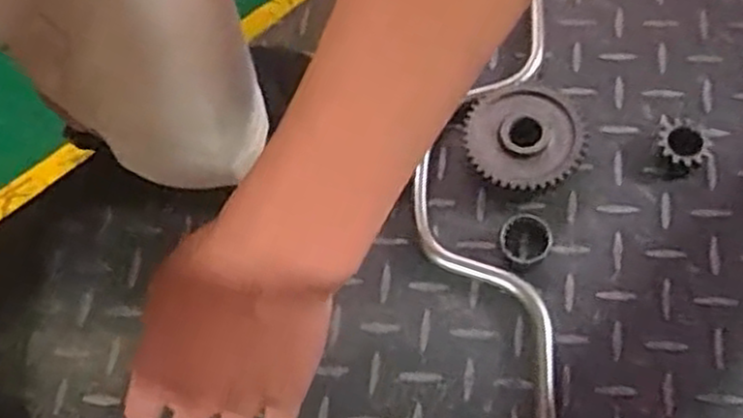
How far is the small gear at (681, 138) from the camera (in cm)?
45.0
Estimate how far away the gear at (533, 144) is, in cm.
45.6
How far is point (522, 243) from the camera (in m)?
0.43
